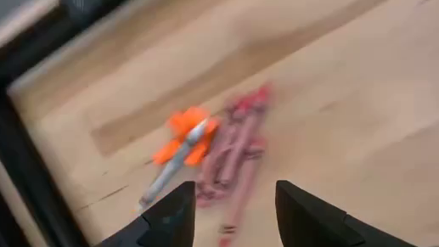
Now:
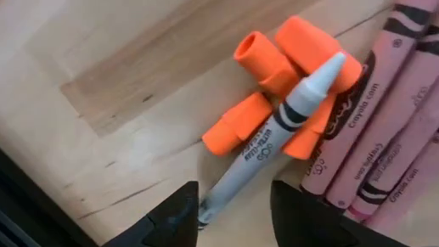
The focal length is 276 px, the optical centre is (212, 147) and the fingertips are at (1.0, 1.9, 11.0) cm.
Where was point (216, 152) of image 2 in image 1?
[158, 165]
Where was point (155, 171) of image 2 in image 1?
[127, 178]
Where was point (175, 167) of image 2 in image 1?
[137, 176]
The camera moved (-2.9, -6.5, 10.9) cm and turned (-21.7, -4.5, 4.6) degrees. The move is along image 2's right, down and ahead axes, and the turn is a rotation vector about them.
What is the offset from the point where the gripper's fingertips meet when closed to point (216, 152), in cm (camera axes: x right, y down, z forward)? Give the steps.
In image 1: (158, 165)
Lens distortion: small
With the camera's turn undone = (158, 165) rotated by (21.7, 4.5, -4.6) degrees = (176, 62)
Disparity in y = 62 - 152 = -90 px
Pixels from centre = 62 - 147 = -85 px
Depth = (focal length * move down - pixels from centre * move ahead) / disparity = (276 * (-6.5) - (-85) * 10.9) / (-90) = (-1794 - (-926.5)) / (-90) = -867.5 / (-90) = 9.6 cm
Right of the camera = (x - centre x) * depth / focal length = (216 - 212) * 9.6 / 276 = 0.1 cm
Down from the camera = (y - centre y) * depth / focal length = (152 - 147) * 9.6 / 276 = 0.2 cm
Offset = (right, down, depth) - fingertips = (0.1, 0.2, 9.6) - (1.0, 1.9, 11.0) = (-0.9, -1.7, -1.4) cm
Would the fingertips close on that exact spot? no
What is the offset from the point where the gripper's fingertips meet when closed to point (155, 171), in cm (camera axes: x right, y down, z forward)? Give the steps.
In image 1: (127, 178)
Lens distortion: small
With the camera's turn undone = (127, 178) rotated by (21.7, 4.5, -4.6) degrees = (147, 78)
Disparity in y = 78 - 171 = -93 px
Pixels from centre = 78 - 147 = -69 px
Depth = (focal length * move down - pixels from centre * move ahead) / disparity = (276 * (-6.5) - (-69) * 10.9) / (-93) = (-1794 - (-752.1)) / (-93) = -1041.9 / (-93) = 11.2 cm
Right of the camera = (x - centre x) * depth / focal length = (155 - 212) * 11.2 / 276 = -2.3 cm
Down from the camera = (y - centre y) * depth / focal length = (171 - 147) * 11.2 / 276 = 1.0 cm
Offset = (right, down, depth) - fingertips = (-2.3, 1.0, 11.2) - (1.0, 1.9, 11.0) = (-3.3, -0.9, 0.2) cm
Would the fingertips close on that exact spot? maybe
